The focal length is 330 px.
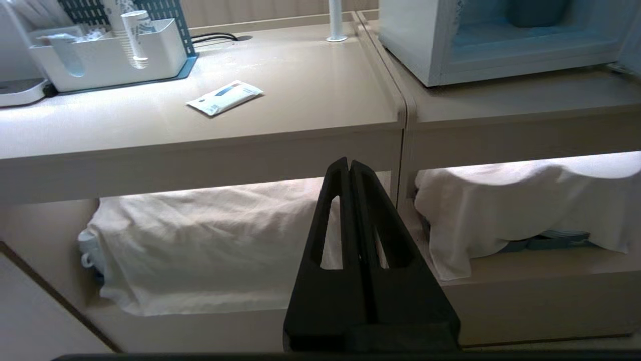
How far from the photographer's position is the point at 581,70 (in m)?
0.611

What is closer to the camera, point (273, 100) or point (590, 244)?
point (273, 100)

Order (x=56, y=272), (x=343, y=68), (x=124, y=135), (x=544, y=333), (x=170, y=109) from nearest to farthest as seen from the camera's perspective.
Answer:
(x=124, y=135) < (x=170, y=109) < (x=343, y=68) < (x=56, y=272) < (x=544, y=333)

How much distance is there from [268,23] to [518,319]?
1.188 meters

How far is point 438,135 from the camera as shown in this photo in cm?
54.1

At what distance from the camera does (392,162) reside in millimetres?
580

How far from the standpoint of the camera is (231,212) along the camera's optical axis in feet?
2.787

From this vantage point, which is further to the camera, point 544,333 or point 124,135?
point 544,333

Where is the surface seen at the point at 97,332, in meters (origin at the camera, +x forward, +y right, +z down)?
(0.926, -0.624, 0.413)

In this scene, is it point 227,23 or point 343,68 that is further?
point 227,23

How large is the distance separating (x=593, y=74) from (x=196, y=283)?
0.998 metres

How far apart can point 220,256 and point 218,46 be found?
1.984 feet

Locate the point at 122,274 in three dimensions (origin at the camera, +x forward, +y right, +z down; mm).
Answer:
(886, -529, 239)

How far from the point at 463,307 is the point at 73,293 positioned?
1051 mm

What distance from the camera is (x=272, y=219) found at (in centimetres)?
82.4

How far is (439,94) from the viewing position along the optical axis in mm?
585

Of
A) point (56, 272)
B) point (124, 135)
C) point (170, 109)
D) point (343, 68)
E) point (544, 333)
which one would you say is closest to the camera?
point (124, 135)

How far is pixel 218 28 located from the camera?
3.456 ft

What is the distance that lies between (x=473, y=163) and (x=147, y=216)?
31.30 inches

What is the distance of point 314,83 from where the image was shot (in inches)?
26.37

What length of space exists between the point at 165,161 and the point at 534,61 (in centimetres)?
66.8

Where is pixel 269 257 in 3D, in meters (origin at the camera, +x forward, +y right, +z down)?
(0.848, -0.126, 0.185)

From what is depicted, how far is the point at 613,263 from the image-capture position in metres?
0.845
